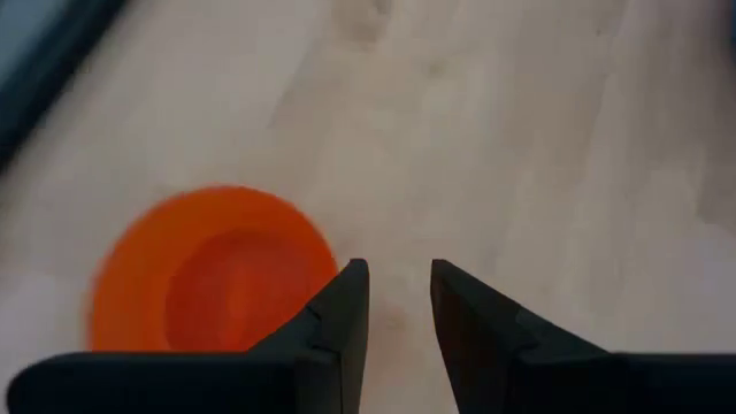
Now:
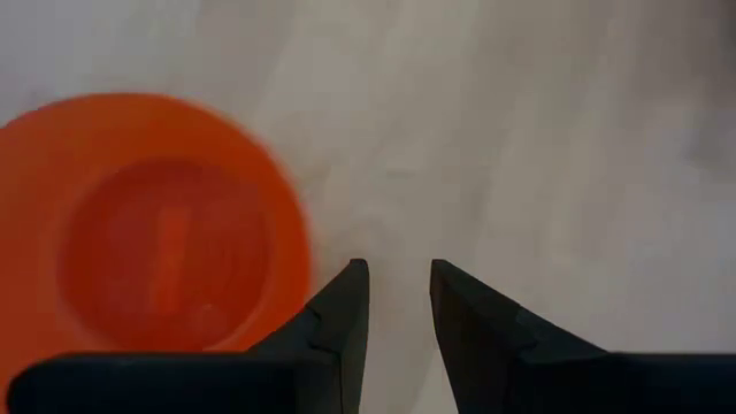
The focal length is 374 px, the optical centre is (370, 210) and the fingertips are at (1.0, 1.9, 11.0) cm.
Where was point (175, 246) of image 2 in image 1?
[245, 295]
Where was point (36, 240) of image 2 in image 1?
[151, 292]
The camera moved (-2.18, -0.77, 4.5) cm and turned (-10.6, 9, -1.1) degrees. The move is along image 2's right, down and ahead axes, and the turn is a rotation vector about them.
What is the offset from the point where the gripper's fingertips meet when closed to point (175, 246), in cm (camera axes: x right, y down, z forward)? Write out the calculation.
In image 1: (245, 295)
Lens distortion: small
Without the rotation = (245, 295) rotated by (10.6, -9, 1.1) degrees = (178, 224)
Shift in y = 224 − 246 = -22 px
Pixels from centre = 224 − 210 = 14 px
Depth = (focal length × move down − pixels from centre × move ahead) / shift = (374 × (-0.77) − 14 × 4.5) / (-22) = (-287.98 − 63) / (-22) = -350.98 / (-22) = 16.0 cm
Right of the camera = (x − centre x) × depth / focal length = (175 − 370) × 16.0 / 374 = -8.3 cm
Down from the camera = (y − centre y) × depth / focal length = (246 − 210) × 16.0 / 374 = 1.5 cm
From the fingertips = (right, down, depth) − fingertips = (-8.3, 1.5, 16.0) − (1.0, 1.9, 11.0) = (-9.3, -0.4, 5.0) cm
Between the fingers? no
